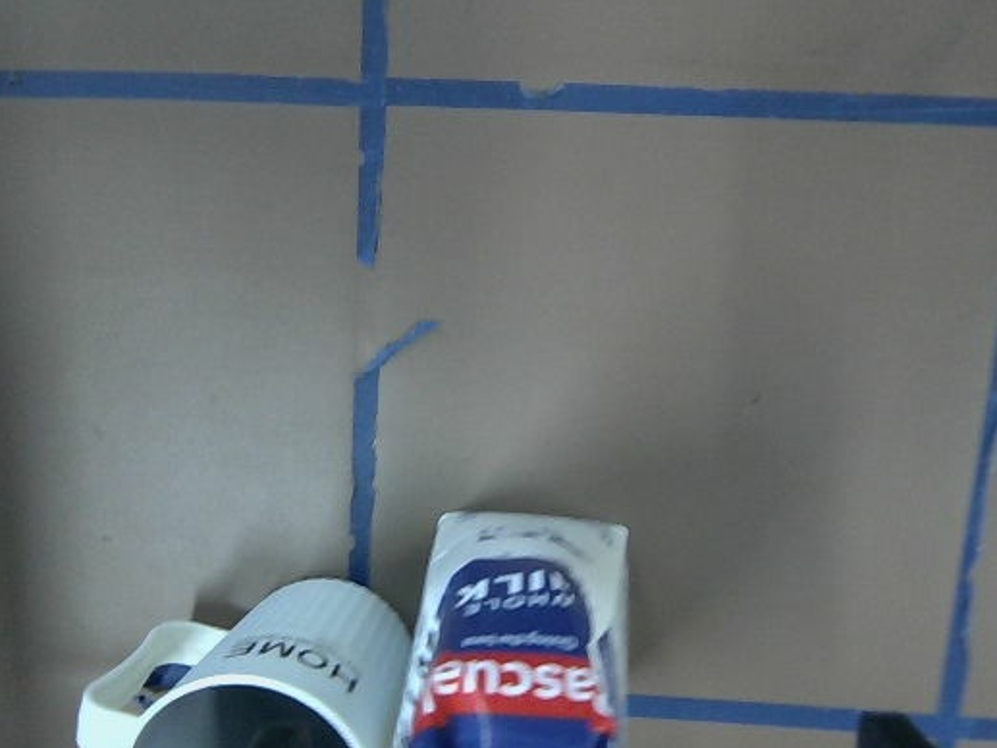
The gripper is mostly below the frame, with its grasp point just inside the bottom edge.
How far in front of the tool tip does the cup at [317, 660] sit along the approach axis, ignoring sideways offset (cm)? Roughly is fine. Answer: 13 cm more.
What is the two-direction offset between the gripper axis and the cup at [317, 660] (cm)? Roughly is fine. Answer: It's 8 cm to the left and 4 cm down in the gripper's frame.
